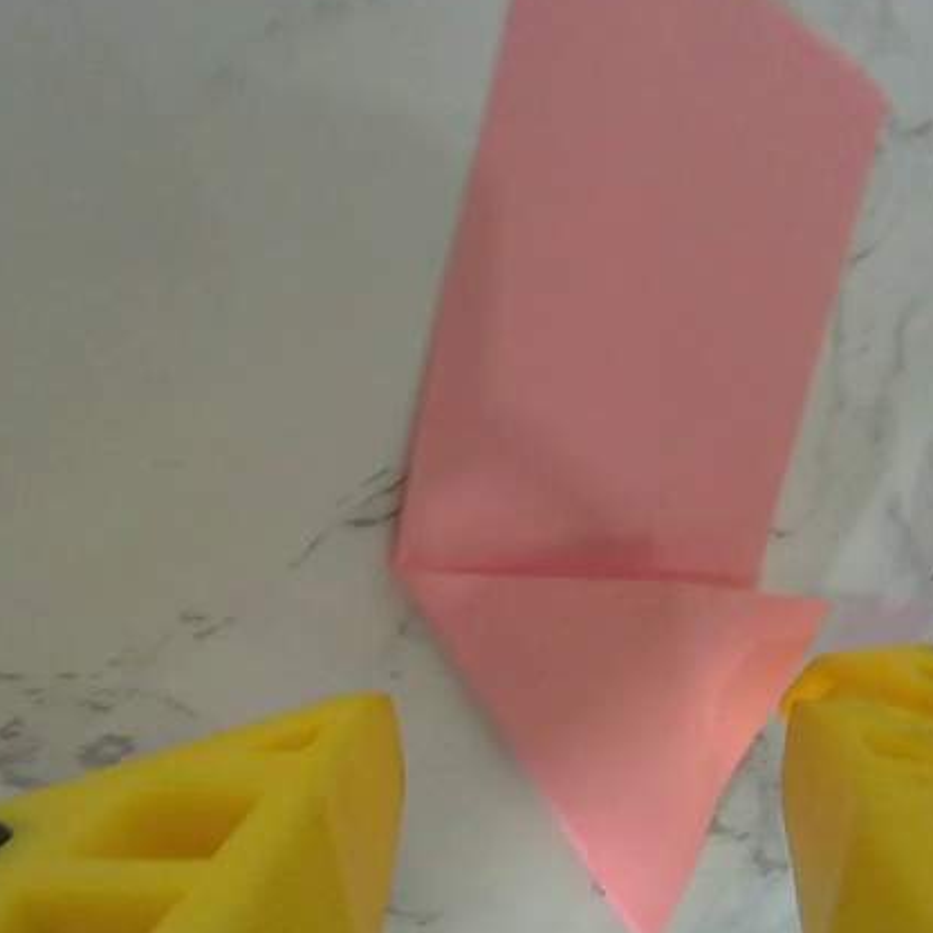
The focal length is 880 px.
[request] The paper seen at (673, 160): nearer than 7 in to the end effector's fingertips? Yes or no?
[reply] Yes.
